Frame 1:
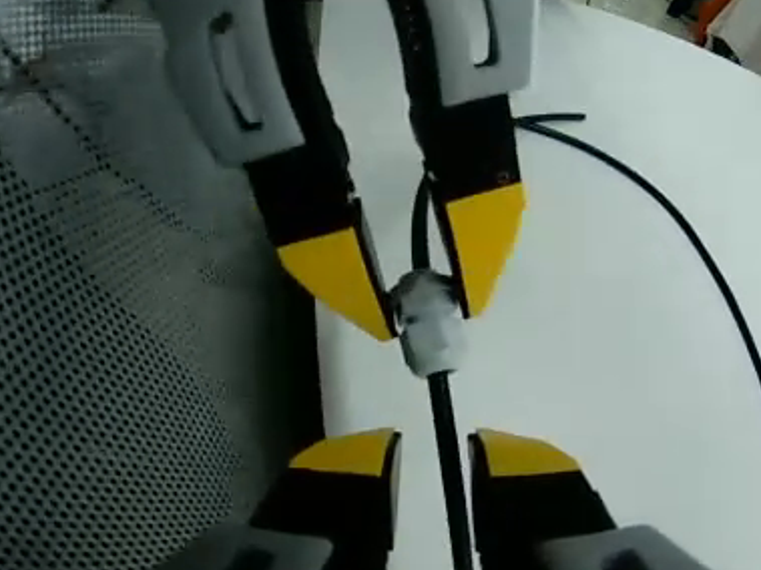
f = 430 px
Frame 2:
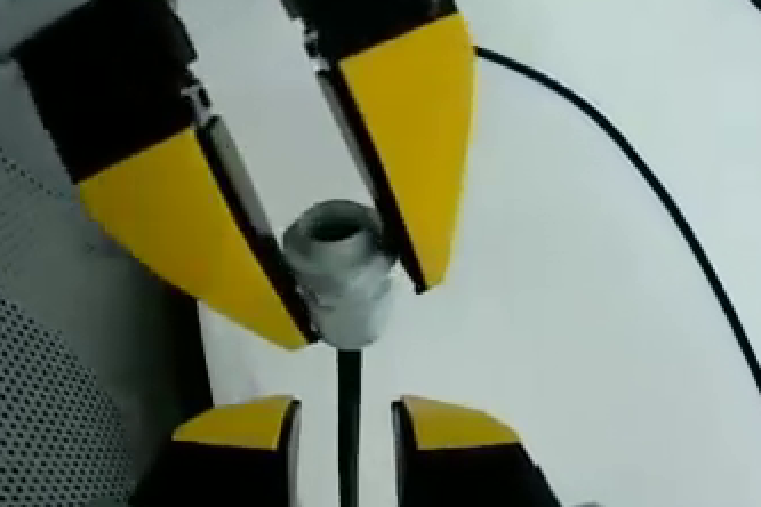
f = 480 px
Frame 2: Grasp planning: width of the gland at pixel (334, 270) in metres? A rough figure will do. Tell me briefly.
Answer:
My estimate is 0.02 meters.
